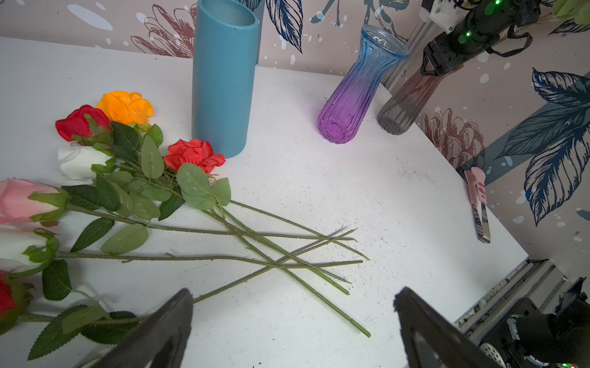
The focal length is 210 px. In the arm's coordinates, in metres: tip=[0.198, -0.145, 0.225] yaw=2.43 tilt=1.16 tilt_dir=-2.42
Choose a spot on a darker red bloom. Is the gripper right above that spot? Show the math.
Darker red bloom: pixel (72, 125)
Where the gripper would land: (236, 334)
Error right in the picture ~ -0.268 m
Error up in the picture ~ 0.220 m
Picture right, in the arm's axes = (cos(yaw), sin(yaw)) = (cos(2.43), sin(2.43)) = (-0.757, 0.653)
Picture up, in the arm's axes = (-sin(yaw), cos(yaw)) = (-0.653, -0.757)
Move = error right * picture right + error up * picture up = -0.268 * (-0.757, 0.653) + 0.220 * (-0.653, -0.757) = (0.059, -0.342) m
Target = tip + move = (0.198, -0.145) + (0.059, -0.342) = (0.257, -0.487) m
Length of the move = sqrt(0.059**2 + (-0.342)**2) = 0.347 m
Lined up (within 0.02 m)? 0.347 >= 0.02, so no
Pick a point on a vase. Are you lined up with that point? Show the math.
Vase: pixel (384, 50)
Where the gripper would land: (236, 334)
Error right in the picture ~ 0.171 m
Error up in the picture ~ 0.377 m
Picture right, in the arm's axes = (cos(yaw), sin(yaw)) = (cos(2.43), sin(2.43)) = (-0.757, 0.653)
Picture up, in the arm's axes = (-sin(yaw), cos(yaw)) = (-0.653, -0.757)
Move = error right * picture right + error up * picture up = 0.171 * (-0.757, 0.653) + 0.377 * (-0.653, -0.757) = (-0.376, -0.174) m
Target = tip + move = (0.198, -0.145) + (-0.376, -0.174) = (-0.178, -0.319) m
Length of the move = sqrt((-0.376)**2 + (-0.174)**2) = 0.414 m
Lined up (within 0.02 m)? 0.414 >= 0.02, so no
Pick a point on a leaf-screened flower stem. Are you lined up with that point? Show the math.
Leaf-screened flower stem: pixel (70, 207)
Where the gripper would land: (236, 334)
Error right in the picture ~ -0.223 m
Error up in the picture ~ 0.116 m
Picture right, in the arm's axes = (cos(yaw), sin(yaw)) = (cos(2.43), sin(2.43)) = (-0.757, 0.653)
Picture up, in the arm's axes = (-sin(yaw), cos(yaw)) = (-0.653, -0.757)
Move = error right * picture right + error up * picture up = -0.223 * (-0.757, 0.653) + 0.116 * (-0.653, -0.757) = (0.093, -0.233) m
Target = tip + move = (0.198, -0.145) + (0.093, -0.233) = (0.291, -0.378) m
Length of the move = sqrt(0.093**2 + (-0.233)**2) = 0.251 m
Lined up (within 0.02 m)? 0.251 >= 0.02, so no
